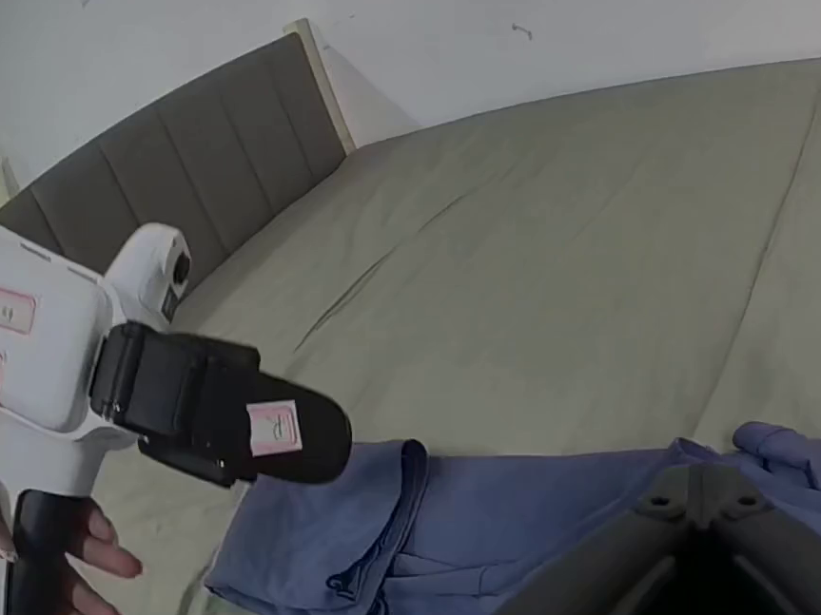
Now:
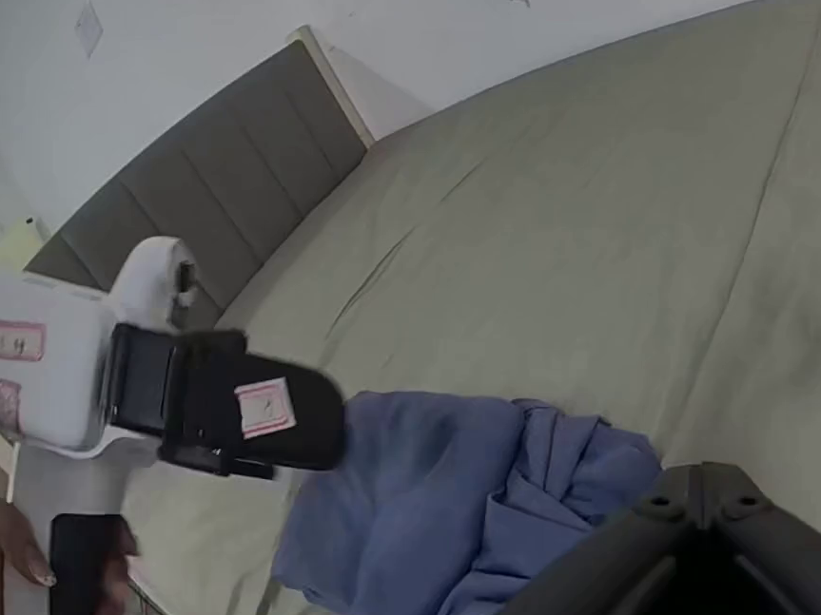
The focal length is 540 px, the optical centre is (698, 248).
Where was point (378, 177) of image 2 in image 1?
[357, 187]
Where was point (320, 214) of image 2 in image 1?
[293, 215]
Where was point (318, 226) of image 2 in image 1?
[290, 228]
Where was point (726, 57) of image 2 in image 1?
[723, 121]
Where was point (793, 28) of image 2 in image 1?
[791, 101]
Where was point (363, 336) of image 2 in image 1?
[337, 356]
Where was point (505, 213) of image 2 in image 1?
[493, 250]
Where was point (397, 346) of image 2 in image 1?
[372, 372]
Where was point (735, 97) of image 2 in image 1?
[732, 164]
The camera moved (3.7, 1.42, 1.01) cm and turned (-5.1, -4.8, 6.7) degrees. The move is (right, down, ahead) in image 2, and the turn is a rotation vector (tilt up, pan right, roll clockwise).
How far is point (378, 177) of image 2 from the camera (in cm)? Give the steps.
Same point in image 1: (357, 187)
Lens distortion: too large to triangulate
Estimated depth ~ 96.5 cm
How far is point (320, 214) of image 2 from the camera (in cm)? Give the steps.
Same point in image 1: (293, 215)
Lens distortion: too large to triangulate
Estimated depth ~ 96.2 cm
